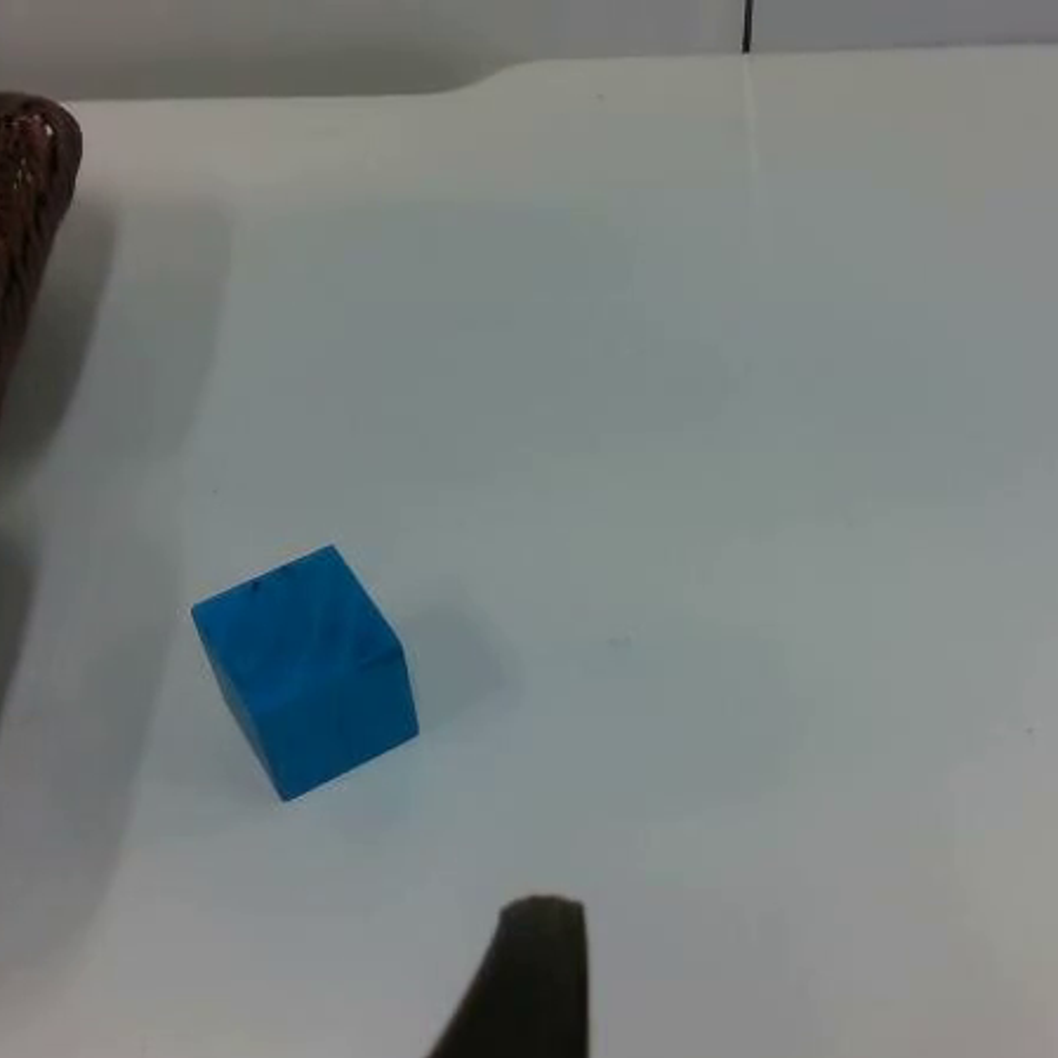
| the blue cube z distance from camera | 17in. |
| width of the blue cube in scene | 2in. |
